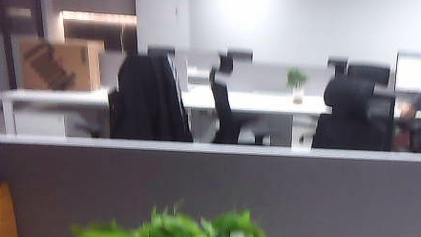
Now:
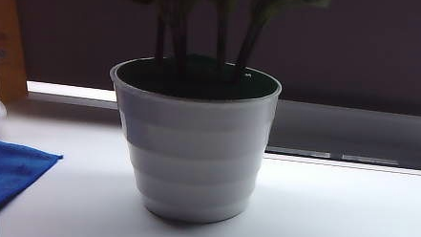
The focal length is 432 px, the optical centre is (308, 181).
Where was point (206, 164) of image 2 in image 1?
out of view
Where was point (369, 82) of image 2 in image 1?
out of view
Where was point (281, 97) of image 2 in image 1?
out of view
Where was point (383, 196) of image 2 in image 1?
out of view
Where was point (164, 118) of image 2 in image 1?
out of view
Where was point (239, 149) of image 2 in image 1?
out of view
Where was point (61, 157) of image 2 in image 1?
out of view
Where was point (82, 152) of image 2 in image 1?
out of view
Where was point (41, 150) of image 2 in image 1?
out of view
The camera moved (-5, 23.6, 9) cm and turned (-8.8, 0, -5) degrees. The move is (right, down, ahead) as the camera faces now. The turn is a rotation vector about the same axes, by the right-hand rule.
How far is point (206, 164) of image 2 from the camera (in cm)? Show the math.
In image 1: out of view, so can't triangulate
Depth ≈ 39.0 cm
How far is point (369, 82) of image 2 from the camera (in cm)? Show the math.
In image 1: out of view, so can't triangulate
Depth ≈ 70.6 cm
